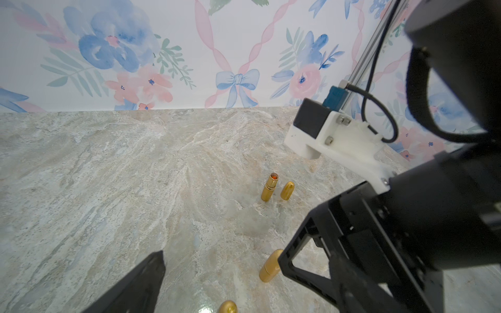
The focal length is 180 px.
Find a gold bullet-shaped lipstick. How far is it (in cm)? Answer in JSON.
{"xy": [270, 185], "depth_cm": 31.6}
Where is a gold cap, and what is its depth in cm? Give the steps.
Pixel: (286, 193)
Edge pixels: (283, 199), (292, 181)
Span in pixels = √((292 − 283)² + (199 − 181)²) = 20 px
True span ≈ 4.0 cm
Depth = focal length × true span ÷ span in pixels = 180 × 4.0 ÷ 20 = 36.0 cm
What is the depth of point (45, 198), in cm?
26.3
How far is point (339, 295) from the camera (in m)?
0.09
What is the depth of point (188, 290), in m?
0.22
